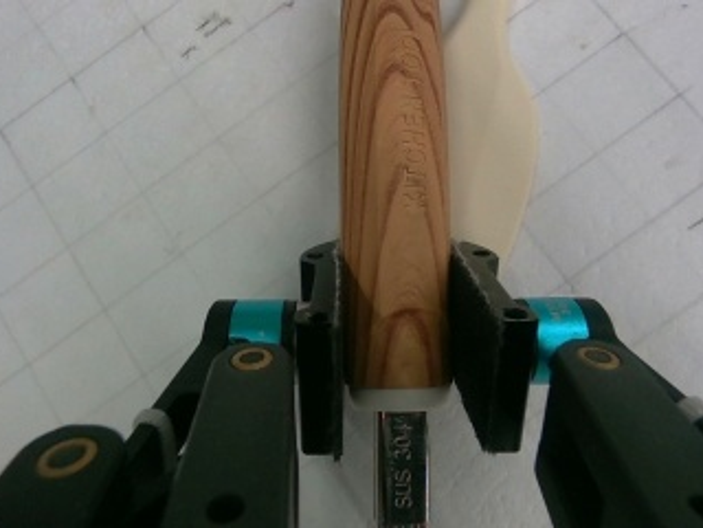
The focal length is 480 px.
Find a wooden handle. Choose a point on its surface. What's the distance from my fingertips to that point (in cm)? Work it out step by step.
Where the fingertips would meet: at (383, 290), depth ≈ 11.2 cm
Wooden handle: at (392, 95), depth ≈ 8.2 cm
Ahead = object depth − fingertip depth = 8.2 − 11.2 = -3.0 cm
Right of the fingertips ≈ -0.1 cm
Down from the fingertips ≈ -3.5 cm
Straight-line distance = √(ahead² + right² + down²) = √((-3.0)² + (-0.1)² + (-3.5)²) = 4.6 cm
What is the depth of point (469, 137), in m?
0.111
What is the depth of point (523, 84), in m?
0.113
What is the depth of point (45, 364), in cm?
11.9
